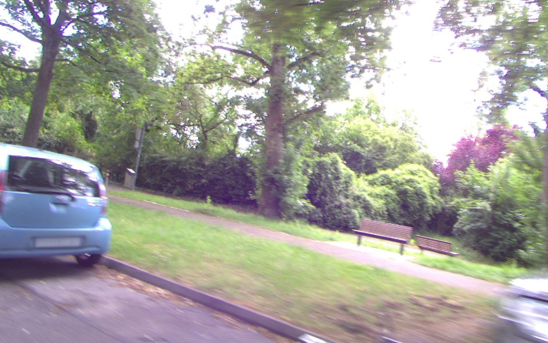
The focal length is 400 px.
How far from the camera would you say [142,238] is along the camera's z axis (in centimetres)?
769

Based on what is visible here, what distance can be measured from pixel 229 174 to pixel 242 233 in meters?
13.3

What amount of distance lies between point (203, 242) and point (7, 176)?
3348mm

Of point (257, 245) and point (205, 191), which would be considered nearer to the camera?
point (257, 245)

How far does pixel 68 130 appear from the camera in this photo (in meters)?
29.5

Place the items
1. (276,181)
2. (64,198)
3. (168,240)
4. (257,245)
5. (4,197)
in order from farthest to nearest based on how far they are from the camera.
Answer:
(276,181), (257,245), (168,240), (64,198), (4,197)

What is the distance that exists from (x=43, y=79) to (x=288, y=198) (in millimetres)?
9111

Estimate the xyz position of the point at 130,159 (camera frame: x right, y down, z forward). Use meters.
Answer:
(-8.67, -0.65, 25.63)

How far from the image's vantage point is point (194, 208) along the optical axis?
51.3 feet

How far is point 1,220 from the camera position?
4.89 meters

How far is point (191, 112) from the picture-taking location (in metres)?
27.5

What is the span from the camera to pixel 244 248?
7914 mm

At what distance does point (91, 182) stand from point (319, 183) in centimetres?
1678

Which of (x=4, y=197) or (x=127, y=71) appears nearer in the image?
(x=4, y=197)

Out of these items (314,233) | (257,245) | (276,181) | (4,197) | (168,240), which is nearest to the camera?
(4,197)

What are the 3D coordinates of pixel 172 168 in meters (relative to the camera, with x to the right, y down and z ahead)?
(-5.93, -0.16, 24.62)

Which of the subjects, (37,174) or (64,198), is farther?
(37,174)

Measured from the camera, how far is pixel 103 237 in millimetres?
5762

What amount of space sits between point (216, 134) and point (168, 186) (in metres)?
5.17

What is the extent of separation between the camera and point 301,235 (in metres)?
12.4

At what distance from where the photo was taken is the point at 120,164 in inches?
1011

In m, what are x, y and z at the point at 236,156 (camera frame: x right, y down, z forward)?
(-2.21, -0.81, 24.34)

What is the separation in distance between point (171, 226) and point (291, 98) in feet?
28.7
